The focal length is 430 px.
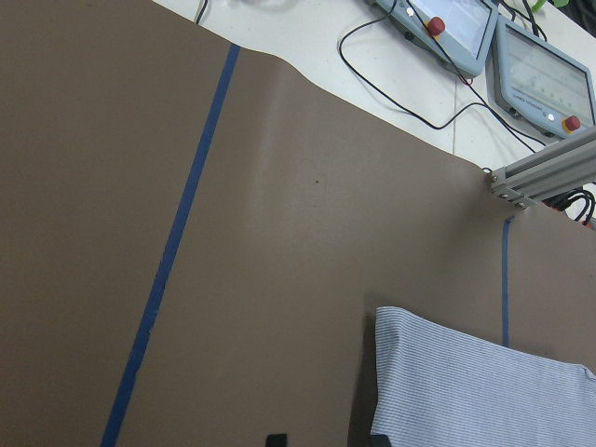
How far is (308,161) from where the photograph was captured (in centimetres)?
45.1

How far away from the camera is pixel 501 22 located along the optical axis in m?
0.86

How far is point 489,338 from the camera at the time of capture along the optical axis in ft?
1.63

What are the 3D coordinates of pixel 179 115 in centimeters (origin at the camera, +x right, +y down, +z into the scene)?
(-11.0, -10.1, 39.9)

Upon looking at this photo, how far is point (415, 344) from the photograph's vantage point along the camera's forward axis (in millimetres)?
444

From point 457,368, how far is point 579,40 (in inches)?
40.56

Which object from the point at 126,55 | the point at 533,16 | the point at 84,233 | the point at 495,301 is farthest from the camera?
the point at 533,16

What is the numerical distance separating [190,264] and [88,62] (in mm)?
196

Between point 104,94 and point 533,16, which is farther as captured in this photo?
point 533,16

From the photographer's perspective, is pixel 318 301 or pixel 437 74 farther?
pixel 437 74

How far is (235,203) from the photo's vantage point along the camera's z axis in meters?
0.40

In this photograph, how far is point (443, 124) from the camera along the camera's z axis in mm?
736

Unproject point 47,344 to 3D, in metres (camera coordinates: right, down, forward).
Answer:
(-0.174, 0.082, 0.301)

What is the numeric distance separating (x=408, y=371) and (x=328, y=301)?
0.11m

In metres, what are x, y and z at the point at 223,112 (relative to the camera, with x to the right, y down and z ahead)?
(-0.073, -0.111, 0.421)

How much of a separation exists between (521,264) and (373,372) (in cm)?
27.6

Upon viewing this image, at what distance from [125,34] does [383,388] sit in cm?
40.3

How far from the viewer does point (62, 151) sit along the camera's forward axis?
0.34 m

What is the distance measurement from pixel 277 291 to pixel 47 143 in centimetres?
22.3

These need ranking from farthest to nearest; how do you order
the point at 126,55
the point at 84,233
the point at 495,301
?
the point at 495,301
the point at 126,55
the point at 84,233

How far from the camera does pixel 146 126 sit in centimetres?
38.1

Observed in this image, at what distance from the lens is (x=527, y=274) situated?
56.0cm

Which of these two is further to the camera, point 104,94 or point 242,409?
point 104,94
